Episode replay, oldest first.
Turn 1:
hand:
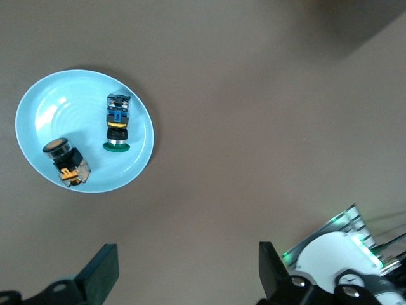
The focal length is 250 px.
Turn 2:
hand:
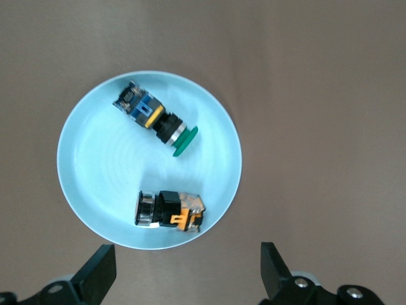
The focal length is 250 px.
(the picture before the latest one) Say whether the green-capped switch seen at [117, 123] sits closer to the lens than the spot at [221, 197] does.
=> Yes
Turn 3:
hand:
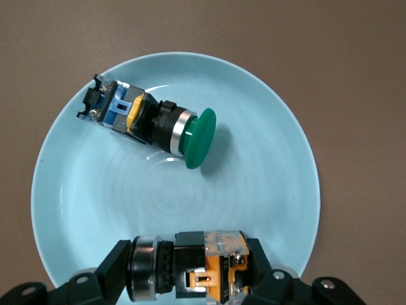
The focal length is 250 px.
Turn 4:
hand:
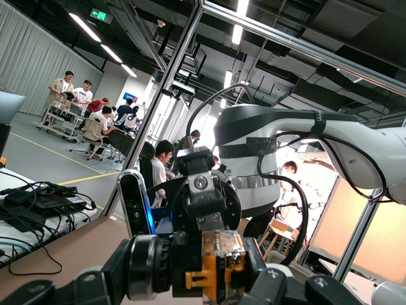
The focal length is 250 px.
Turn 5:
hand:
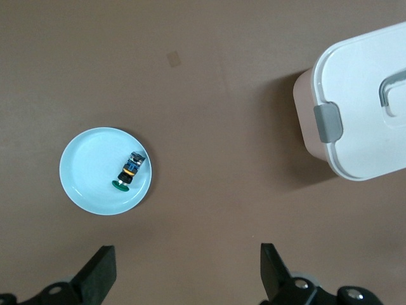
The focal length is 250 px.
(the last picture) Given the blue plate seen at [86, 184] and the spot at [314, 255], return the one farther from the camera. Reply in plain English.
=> The spot at [314, 255] is further.
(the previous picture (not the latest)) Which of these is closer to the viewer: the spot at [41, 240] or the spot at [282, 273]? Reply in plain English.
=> The spot at [282, 273] is closer.
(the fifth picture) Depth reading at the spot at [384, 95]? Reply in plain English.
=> Somewhere near 399 mm.
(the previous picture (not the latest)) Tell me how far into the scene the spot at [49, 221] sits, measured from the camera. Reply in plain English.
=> 928 mm.
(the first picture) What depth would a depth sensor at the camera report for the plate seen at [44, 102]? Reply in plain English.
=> Approximately 340 mm.
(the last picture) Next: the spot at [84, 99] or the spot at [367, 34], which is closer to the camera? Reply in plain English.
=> It's the spot at [367, 34].
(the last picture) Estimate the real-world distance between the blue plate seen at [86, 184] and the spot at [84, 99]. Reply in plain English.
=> Estimated: 178 mm.
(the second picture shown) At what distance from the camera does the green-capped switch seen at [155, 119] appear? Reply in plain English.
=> 224 mm.
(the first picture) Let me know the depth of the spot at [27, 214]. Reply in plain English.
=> Roughly 400 mm.
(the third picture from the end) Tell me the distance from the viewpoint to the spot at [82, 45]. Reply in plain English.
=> That's 194 mm.
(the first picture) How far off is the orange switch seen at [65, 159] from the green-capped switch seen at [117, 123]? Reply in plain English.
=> 92 mm
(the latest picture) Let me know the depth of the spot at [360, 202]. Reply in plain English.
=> Around 594 mm.
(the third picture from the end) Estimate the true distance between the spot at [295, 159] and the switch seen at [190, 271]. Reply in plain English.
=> Somewhere around 90 mm.
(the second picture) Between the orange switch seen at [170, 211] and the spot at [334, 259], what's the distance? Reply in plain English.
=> Best guess: 231 mm.
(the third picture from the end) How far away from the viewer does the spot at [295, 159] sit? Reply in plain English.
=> Close to 154 mm.
